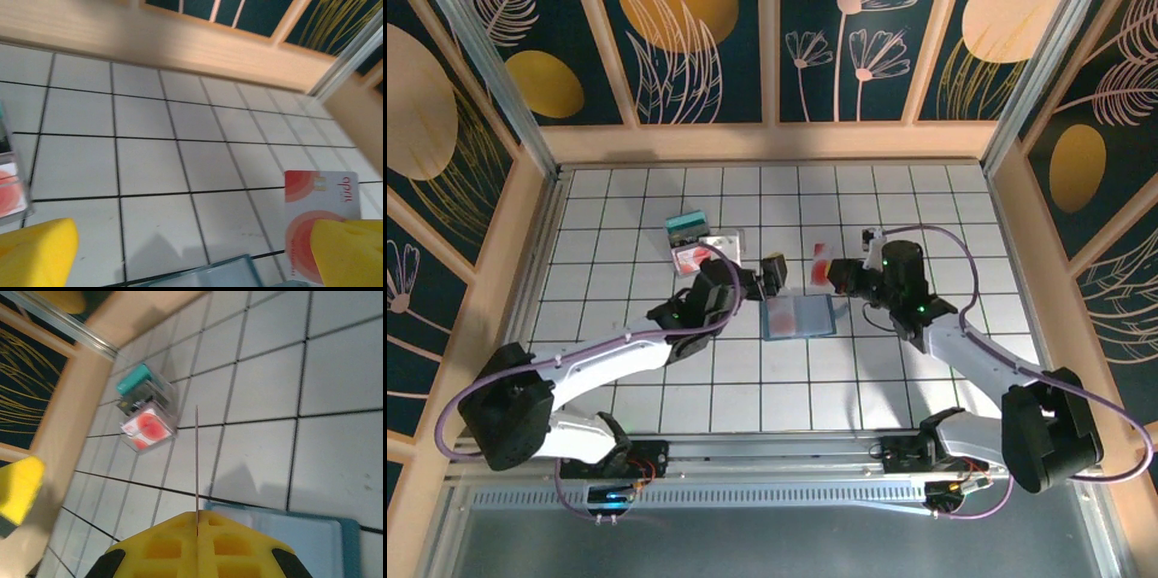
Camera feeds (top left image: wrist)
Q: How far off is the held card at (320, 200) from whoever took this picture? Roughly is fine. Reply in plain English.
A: The held card at (320, 200) sits about 19 cm away.
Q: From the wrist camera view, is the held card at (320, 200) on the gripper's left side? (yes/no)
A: no
